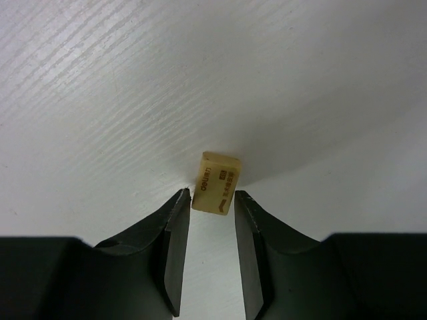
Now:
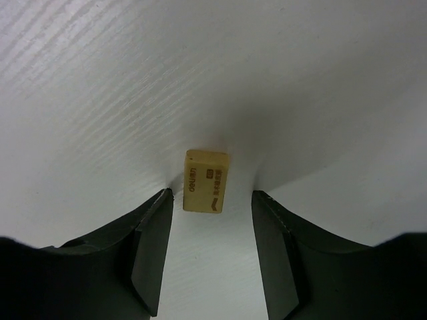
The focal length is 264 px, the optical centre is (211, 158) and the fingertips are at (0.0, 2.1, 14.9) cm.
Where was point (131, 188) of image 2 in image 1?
[146, 188]
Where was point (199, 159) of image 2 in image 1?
[215, 160]
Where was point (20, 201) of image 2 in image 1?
[40, 198]
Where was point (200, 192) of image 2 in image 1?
[210, 192]
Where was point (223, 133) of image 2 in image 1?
[233, 138]
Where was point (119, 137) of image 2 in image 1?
[139, 138]
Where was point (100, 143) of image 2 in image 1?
[121, 144]
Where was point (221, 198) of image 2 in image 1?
[229, 200]
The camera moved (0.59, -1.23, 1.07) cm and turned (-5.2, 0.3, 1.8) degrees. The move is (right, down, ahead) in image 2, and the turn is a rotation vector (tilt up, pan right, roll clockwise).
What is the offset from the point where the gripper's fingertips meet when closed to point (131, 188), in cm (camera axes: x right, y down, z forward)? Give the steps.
Match in image 1: (146, 188)
Lens distortion: small
With the camera's turn undone = (146, 188) rotated by (5.2, -0.3, -1.8) degrees = (146, 166)
Disparity in y = 166 - 188 = -22 px
Pixels from centre = 166 - 158 = 8 px
Depth = (focal length · move down - pixels from centre · move ahead) / disparity = (264 · (-1.23) - 8 · 1.07) / (-22) = (-324.72 - 8.56) / (-22) = -333.28 / (-22) = 15.1 cm
Right of the camera = (x - centre x) · depth / focal length = (131 - 211) · 15.1 / 264 = -4.6 cm
Down from the camera = (y - centre y) · depth / focal length = (188 - 158) · 15.1 / 264 = 1.7 cm
From the fingertips = (right, down, depth) - fingertips = (-4.6, 1.7, 15.1) - (0.0, 2.1, 14.9) = (-4.6, -0.4, 0.2) cm
Is that point where the fingertips would close? maybe
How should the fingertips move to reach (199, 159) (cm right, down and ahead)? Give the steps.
Match in image 1: (215, 160)
Lens distortion: small
With the camera's turn undone = (215, 160) rotated by (5.2, -0.3, -1.8) degrees = (213, 136)
Disparity in y = 136 - 159 = -23 px
Pixels from centre = 136 - 158 = -22 px
Depth = (focal length · move down - pixels from centre · move ahead) / disparity = (264 · (-1.23) - (-22) · 1.07) / (-23) = (-324.72 - (-23.54)) / (-23) = -301.18 / (-23) = 13.1 cm
Right of the camera = (x - centre x) · depth / focal length = (199 - 211) · 13.1 / 264 = -0.6 cm
Down from the camera = (y - centre y) · depth / focal length = (159 - 158) · 13.1 / 264 = 0.0 cm
From the fingertips = (right, down, depth) - fingertips = (-0.6, 0.0, 13.1) - (0.0, 2.1, 14.9) = (-0.6, -2.1, -1.8) cm
Is that point where the fingertips would close? no
